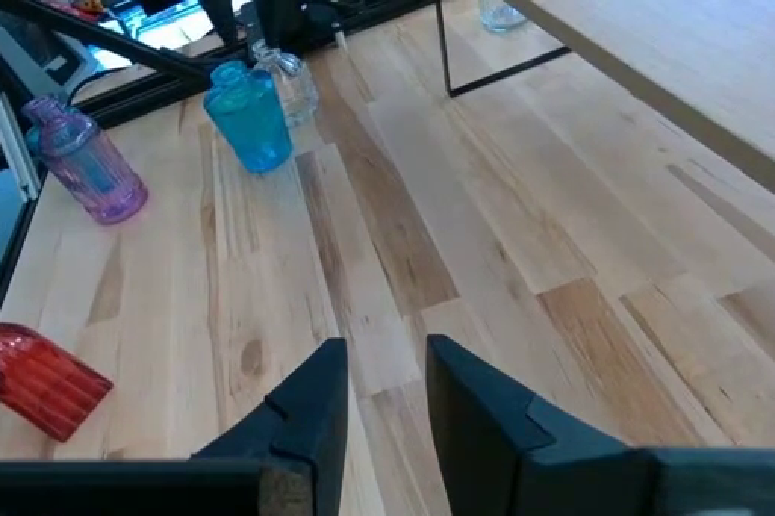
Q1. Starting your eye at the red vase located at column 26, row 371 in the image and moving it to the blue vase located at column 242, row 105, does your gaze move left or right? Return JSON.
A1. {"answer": "right"}

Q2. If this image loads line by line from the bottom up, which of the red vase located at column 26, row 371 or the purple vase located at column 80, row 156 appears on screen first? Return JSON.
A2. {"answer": "the red vase"}

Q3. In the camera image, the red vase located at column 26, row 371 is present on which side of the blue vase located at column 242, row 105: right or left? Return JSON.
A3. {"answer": "left"}

